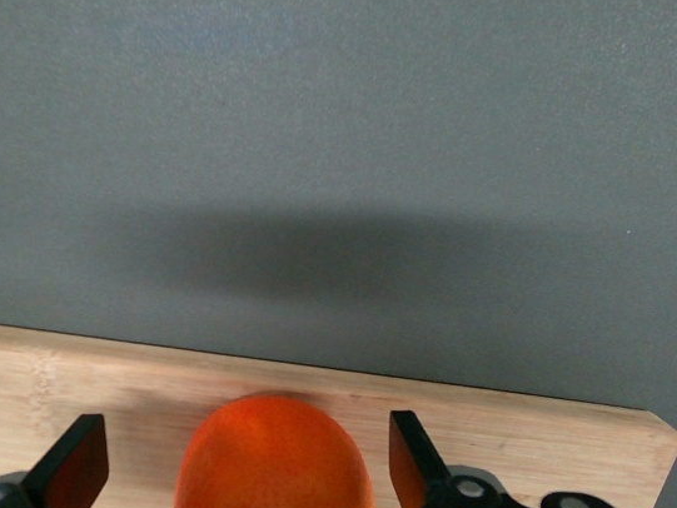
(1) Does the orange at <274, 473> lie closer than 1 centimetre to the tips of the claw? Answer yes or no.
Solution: no
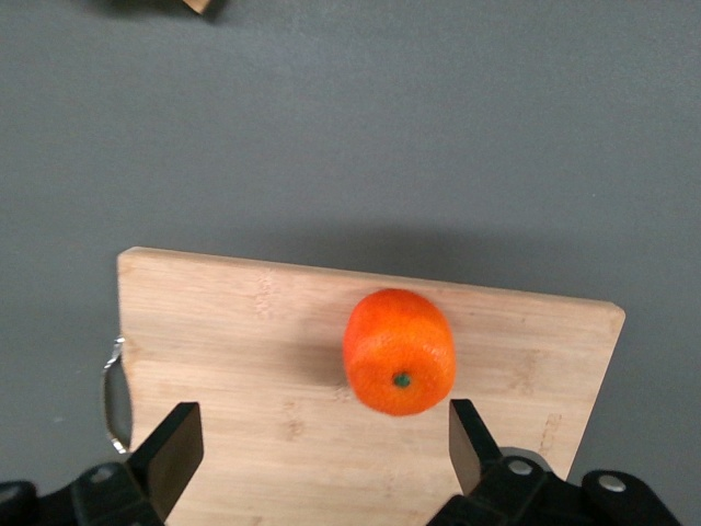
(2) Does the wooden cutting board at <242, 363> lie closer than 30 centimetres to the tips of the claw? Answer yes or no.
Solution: yes
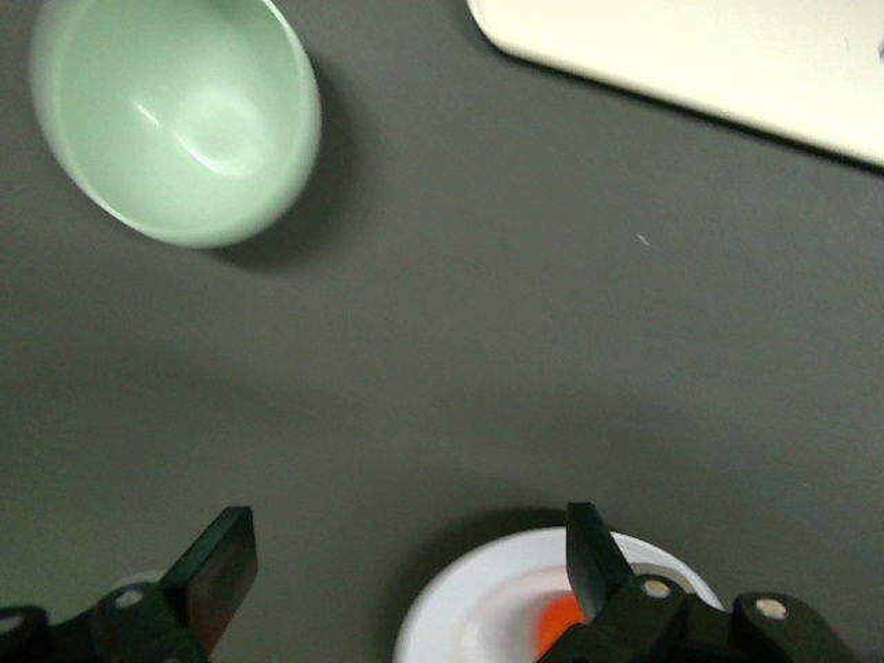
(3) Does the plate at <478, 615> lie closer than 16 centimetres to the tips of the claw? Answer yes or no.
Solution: no
